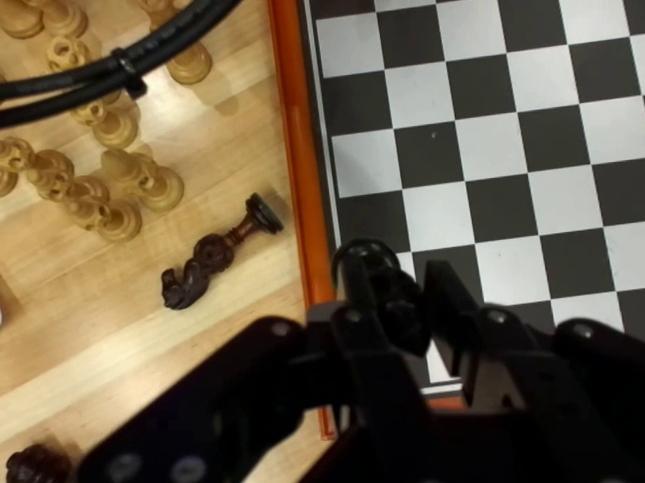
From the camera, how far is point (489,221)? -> 311 mm
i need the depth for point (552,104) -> 318 mm
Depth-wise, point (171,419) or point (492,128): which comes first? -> point (171,419)
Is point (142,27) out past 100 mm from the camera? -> yes
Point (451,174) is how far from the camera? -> 314 mm
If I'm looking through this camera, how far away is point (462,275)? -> 307 mm
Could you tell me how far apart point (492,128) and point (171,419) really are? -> 285 mm
